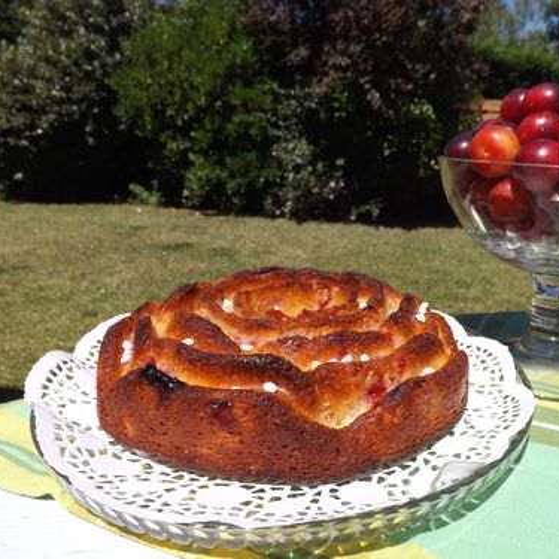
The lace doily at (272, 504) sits 56 centimetres from the camera.
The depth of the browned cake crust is 61 centimetres.
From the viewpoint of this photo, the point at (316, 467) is 58 centimetres away.
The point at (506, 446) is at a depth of 60 centimetres.
